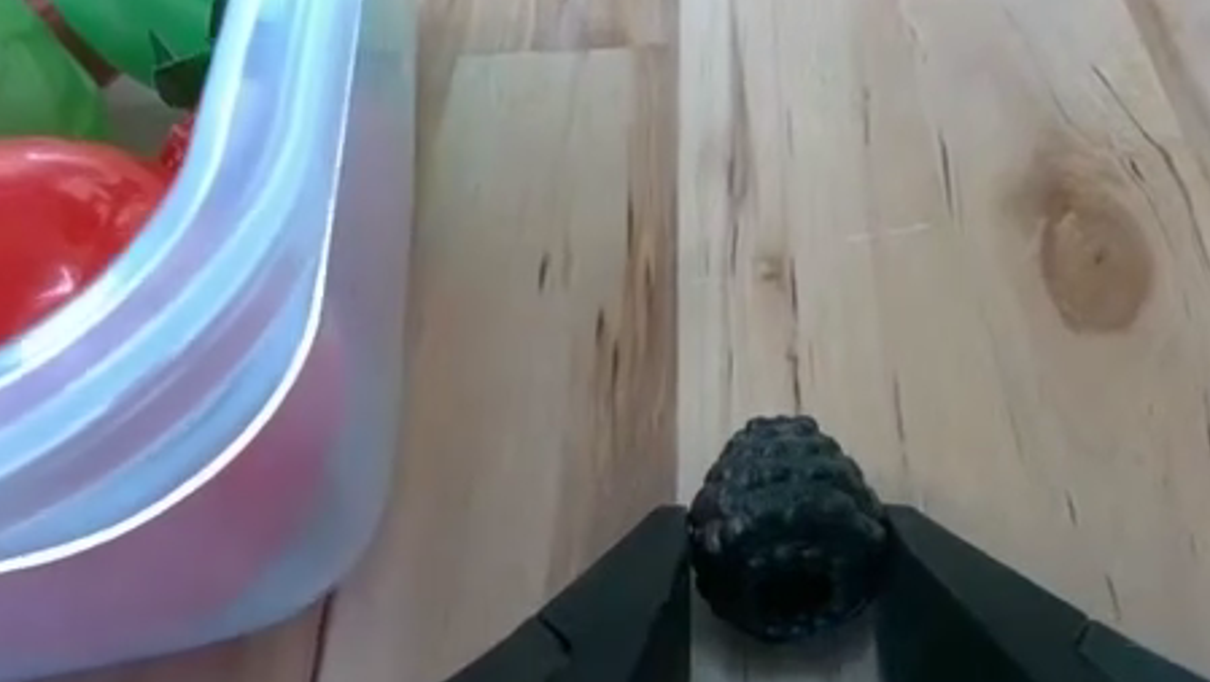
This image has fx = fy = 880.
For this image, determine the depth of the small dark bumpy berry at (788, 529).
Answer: Somewhere near 9.3cm.
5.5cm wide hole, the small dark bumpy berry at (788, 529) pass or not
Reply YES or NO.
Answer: YES.
